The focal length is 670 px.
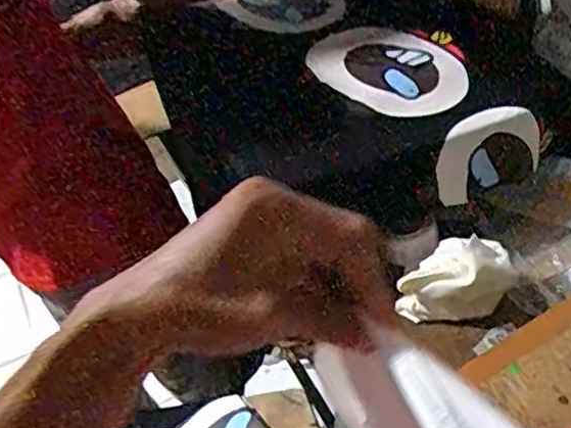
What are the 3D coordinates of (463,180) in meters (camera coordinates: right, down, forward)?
(0.228, -0.045, 0.840)

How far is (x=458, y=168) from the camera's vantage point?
82.7 cm

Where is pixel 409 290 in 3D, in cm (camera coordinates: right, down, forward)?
(14.5, 9.0, 77.1)

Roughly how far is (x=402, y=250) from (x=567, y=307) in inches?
12.27

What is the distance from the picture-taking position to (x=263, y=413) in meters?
0.954

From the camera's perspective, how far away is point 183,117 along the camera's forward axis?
1190mm

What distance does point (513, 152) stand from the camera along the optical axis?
831 mm

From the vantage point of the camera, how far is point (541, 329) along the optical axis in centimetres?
54.6

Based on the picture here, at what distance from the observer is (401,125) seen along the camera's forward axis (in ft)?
2.919

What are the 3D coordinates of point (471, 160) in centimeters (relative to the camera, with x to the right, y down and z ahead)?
(23.5, -6.9, 82.5)

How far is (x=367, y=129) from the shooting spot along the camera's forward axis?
0.891m

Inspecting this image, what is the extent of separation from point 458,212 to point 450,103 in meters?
0.146

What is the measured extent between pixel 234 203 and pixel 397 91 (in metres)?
0.617

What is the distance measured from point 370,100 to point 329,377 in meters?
0.573

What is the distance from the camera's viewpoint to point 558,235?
84.1 cm

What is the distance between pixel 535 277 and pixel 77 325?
60.1 cm

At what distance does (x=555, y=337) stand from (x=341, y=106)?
44.7cm

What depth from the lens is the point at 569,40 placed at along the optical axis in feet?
3.647
